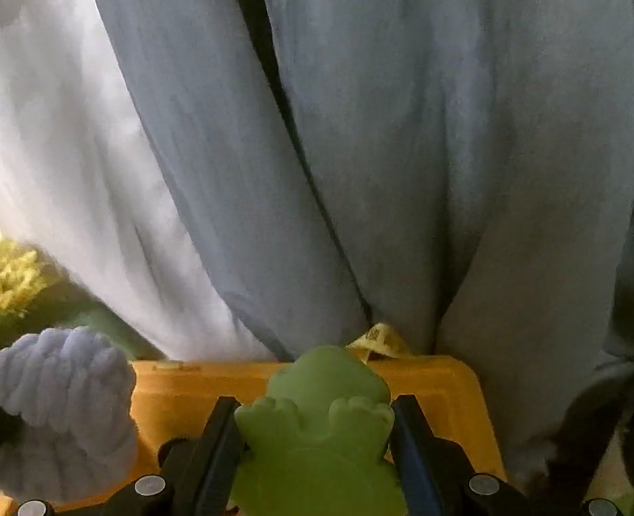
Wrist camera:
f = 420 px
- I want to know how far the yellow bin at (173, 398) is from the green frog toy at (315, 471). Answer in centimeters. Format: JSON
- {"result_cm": 21.2}
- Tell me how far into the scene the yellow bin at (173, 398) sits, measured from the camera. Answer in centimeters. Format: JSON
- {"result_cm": 27.6}
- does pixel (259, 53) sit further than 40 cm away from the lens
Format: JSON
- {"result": false}
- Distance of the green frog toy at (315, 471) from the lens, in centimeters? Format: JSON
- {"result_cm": 9.7}
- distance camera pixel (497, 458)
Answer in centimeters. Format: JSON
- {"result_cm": 18.4}
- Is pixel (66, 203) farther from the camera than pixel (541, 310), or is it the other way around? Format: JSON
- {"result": "pixel (66, 203)"}
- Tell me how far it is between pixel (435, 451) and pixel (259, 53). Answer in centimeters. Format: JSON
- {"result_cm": 20.2}
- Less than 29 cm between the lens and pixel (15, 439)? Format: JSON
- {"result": true}
